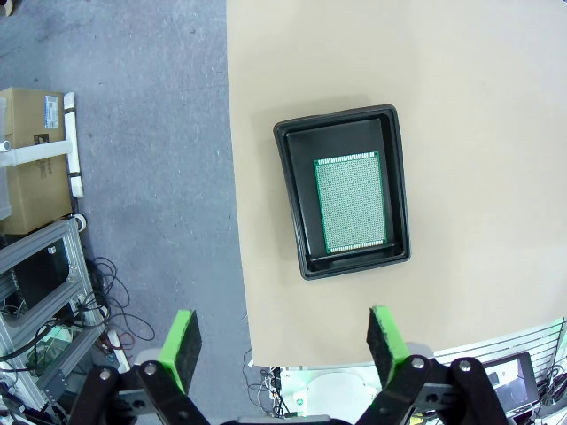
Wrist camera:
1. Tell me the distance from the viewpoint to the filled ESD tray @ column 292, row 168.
0.365 metres.
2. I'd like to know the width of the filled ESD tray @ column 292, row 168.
0.133 metres.
